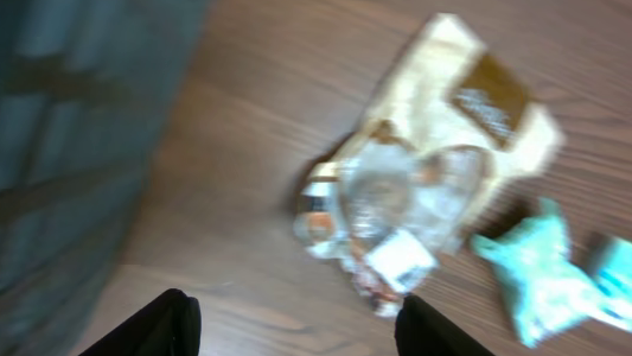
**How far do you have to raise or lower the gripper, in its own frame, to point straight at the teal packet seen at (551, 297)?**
17.0 cm down.

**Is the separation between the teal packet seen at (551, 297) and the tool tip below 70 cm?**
Yes.

